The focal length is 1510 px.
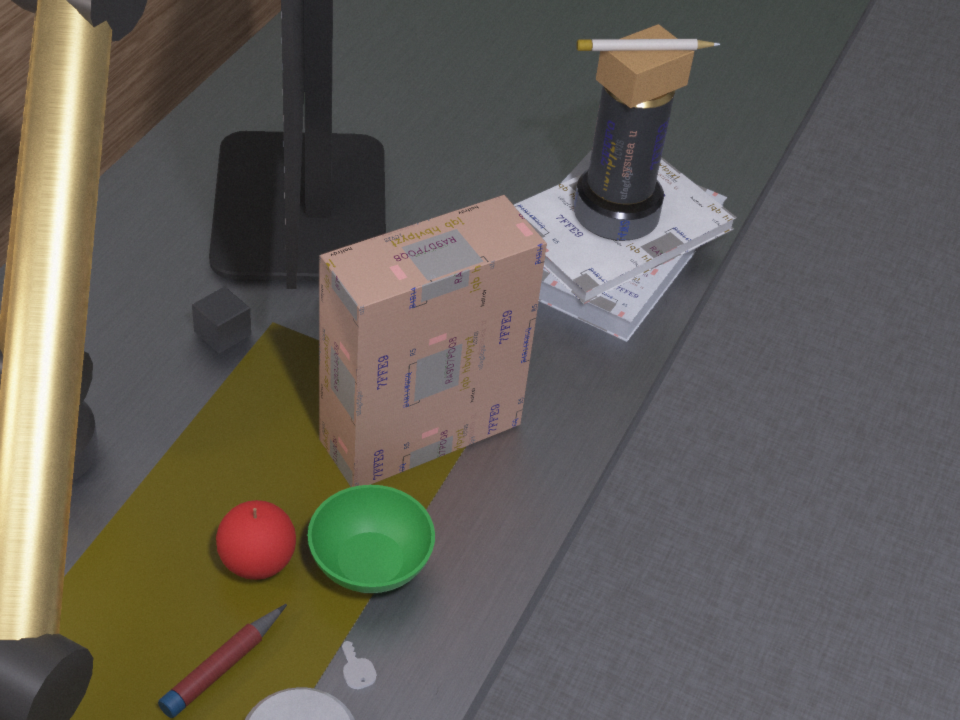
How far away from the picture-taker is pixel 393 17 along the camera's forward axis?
1765mm

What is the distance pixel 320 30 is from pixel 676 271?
42.1 centimetres

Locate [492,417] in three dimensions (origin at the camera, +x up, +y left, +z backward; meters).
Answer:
(-0.050, -0.011, -1.308)

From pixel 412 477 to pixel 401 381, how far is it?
0.118 m

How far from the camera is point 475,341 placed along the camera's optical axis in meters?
1.221

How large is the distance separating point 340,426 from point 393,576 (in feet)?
0.433

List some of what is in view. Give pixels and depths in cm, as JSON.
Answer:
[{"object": "monitor", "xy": [260, 171], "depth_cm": 153.9}, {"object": "box", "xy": [644, 69], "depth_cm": 132.2}]

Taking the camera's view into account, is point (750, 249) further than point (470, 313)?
Yes

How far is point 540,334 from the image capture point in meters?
1.422

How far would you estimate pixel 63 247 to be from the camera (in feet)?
3.324

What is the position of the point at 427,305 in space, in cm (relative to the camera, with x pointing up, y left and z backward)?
(4.2, 4.0, -115.7)

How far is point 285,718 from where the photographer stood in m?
1.082

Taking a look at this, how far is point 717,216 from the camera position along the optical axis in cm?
149.6

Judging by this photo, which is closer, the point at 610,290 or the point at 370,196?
the point at 610,290

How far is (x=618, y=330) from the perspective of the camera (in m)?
1.424

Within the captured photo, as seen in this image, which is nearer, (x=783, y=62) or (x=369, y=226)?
(x=369, y=226)

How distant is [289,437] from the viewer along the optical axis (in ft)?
4.294

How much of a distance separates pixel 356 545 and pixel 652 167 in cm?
46.1
